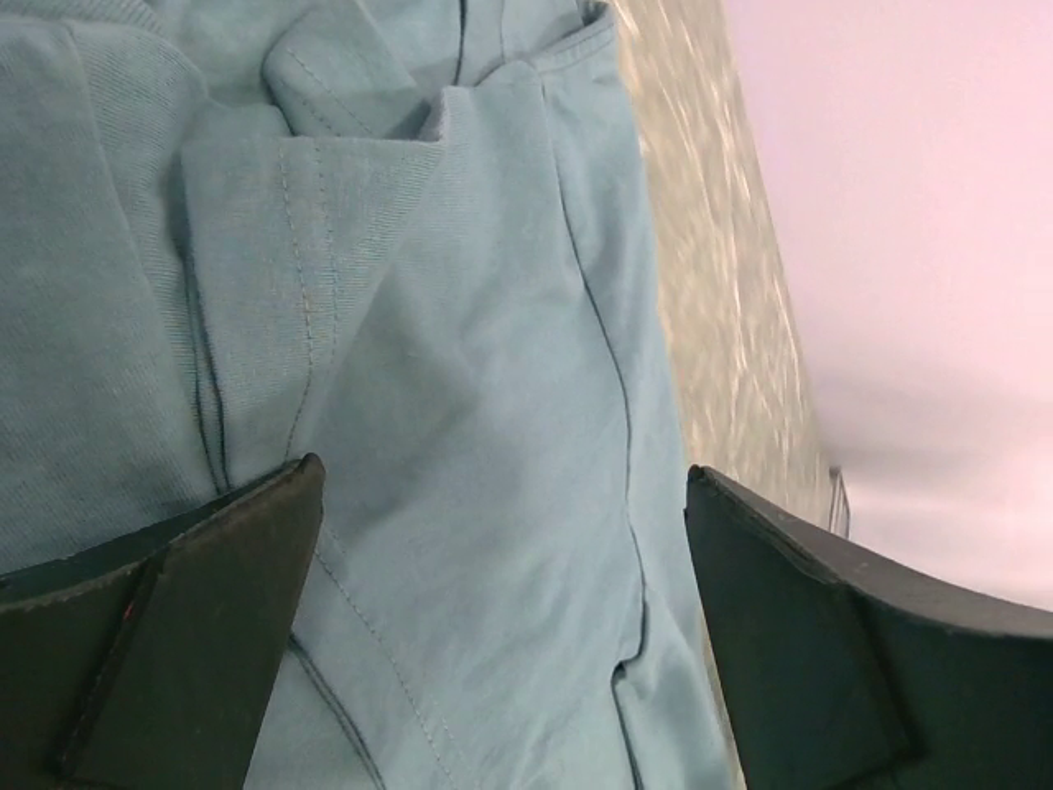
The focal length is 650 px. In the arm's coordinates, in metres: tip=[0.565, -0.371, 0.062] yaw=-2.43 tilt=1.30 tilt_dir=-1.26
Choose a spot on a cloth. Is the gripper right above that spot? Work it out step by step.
Cloth: pixel (341, 229)
Spot straight below the gripper: (388, 481)
Error right in the image ≈ -0.030 m
Error up in the image ≈ 0.056 m
Image right, in the arm's axes = (cos(yaw), sin(yaw)) = (cos(-2.43), sin(-2.43)) = (-0.757, -0.653)
Image up, in the arm's axes = (-sin(yaw), cos(yaw)) = (0.653, -0.757)
Move = error right × image right + error up × image up = -0.030 × (-0.757, -0.653) + 0.056 × (0.653, -0.757) = (0.059, -0.023) m
Target = tip + move = (0.565, -0.371) + (0.059, -0.023) = (0.624, -0.394) m
Length of the move = √(0.059² + (-0.023)²) = 0.063 m
Lined up (within 0.02 m)? 0.063 ≥ 0.02, so no
